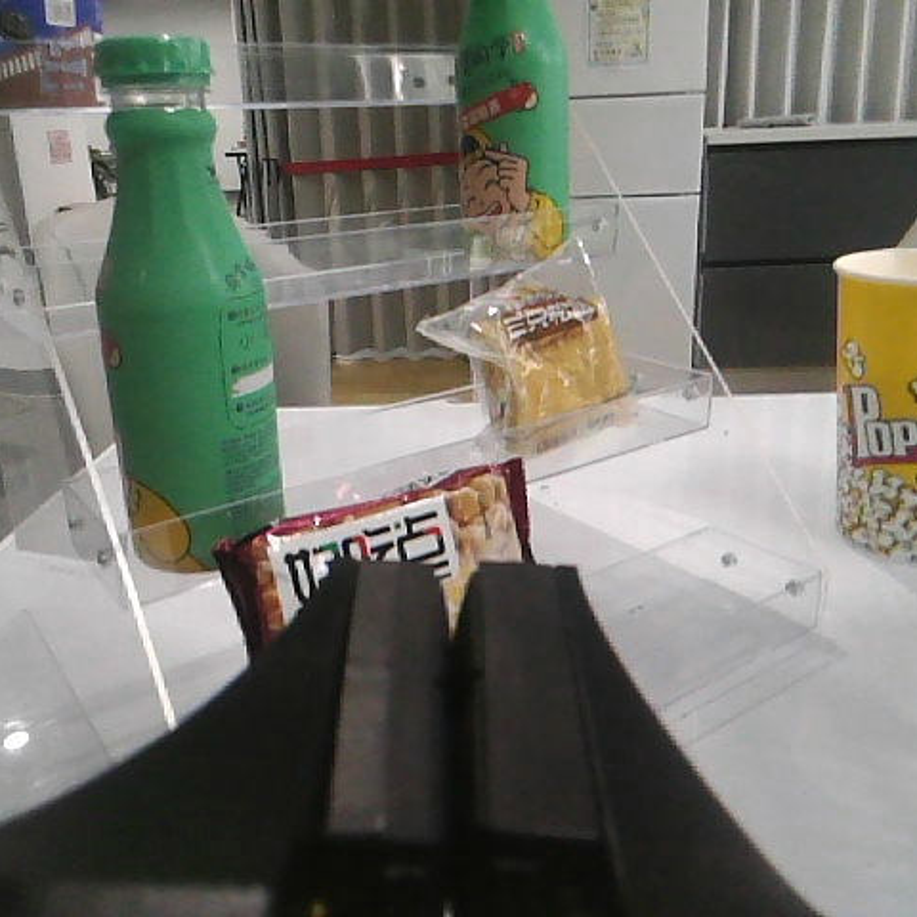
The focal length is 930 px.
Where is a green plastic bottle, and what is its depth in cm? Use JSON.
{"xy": [180, 285], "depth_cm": 35.1}
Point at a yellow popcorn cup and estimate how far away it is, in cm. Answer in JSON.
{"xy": [910, 449], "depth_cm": 55.6}
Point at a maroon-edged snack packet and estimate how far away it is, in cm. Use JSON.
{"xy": [457, 520], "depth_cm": 39.3}
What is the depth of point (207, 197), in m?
0.36
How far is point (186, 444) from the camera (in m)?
0.37
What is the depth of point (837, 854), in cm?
35.8
